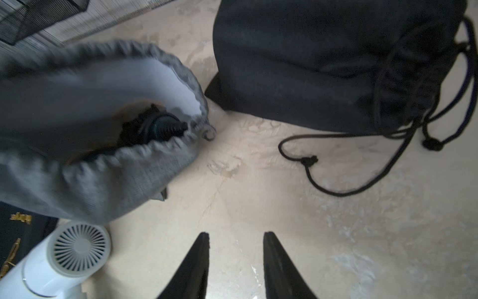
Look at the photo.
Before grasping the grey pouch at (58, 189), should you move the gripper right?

No.

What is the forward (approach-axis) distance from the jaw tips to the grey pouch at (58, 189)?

0.7 inches.

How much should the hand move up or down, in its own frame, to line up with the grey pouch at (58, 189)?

Up by 0.8 inches.

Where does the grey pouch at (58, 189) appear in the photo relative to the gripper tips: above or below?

Above.

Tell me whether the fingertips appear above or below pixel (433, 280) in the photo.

Above.

